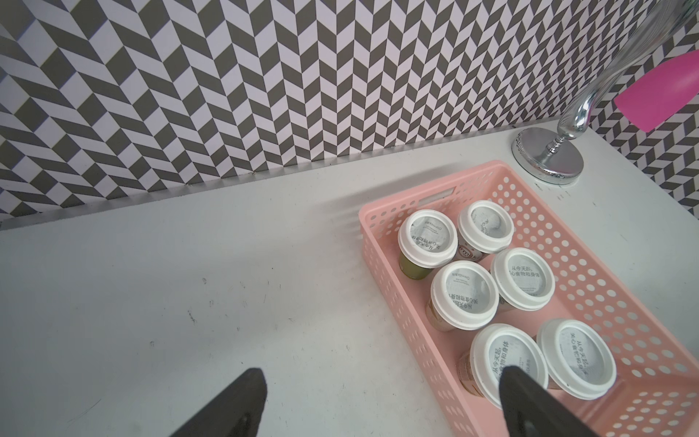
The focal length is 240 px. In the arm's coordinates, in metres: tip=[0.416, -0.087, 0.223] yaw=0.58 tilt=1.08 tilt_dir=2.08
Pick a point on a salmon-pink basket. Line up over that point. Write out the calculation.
Salmon-pink basket: at (649, 404)
Going straight down, the gripper lands at: (344, 398)
Error right in the picture ≈ 0.340 m
Error up in the picture ≈ -0.007 m
Picture right, in the arm's axes = (cos(yaw), sin(yaw)) = (cos(0.58), sin(0.58)) = (0.836, 0.548)
Picture up, in the arm's axes = (-sin(yaw), cos(yaw)) = (-0.548, 0.836)
Move = error right * picture right + error up * picture up = 0.340 * (0.836, 0.548) + (-0.007) * (-0.548, 0.836) = (0.288, 0.180) m
New position = tip + move = (0.416, -0.087) + (0.288, 0.180) = (0.704, 0.093) m
Length of the move = sqrt(0.288^2 + 0.180^2) = 0.340 m
Already lined up (within 0.02 m)? 0.340 >= 0.02, so no
